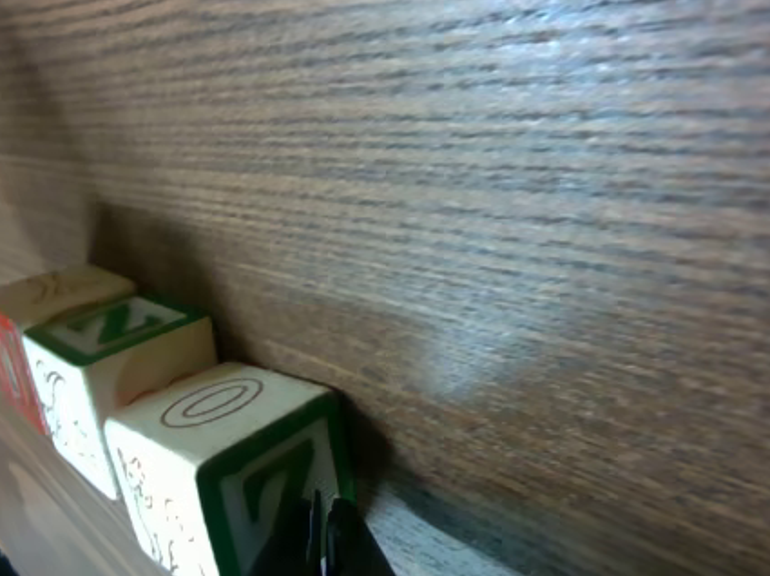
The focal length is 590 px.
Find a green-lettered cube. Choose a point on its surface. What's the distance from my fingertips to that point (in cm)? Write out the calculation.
Where the fingertips would meet: at (320, 525), depth ≈ 9.5 cm
Green-lettered cube: at (225, 444), depth ≈ 8.9 cm
Forward = object depth - fingertip depth = 8.9 - 9.5 = -0.6 cm
Right of the fingertips ≈ -1.4 cm
Down from the fingertips ≈ -1.4 cm
Straight-line distance = √(forward² + right² + down²) = √((-0.6)² + (-1.4)² + (-1.4)²) = 2.1 cm
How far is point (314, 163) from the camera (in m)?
0.088
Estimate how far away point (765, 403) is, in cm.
5.6
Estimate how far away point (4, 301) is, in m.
0.138
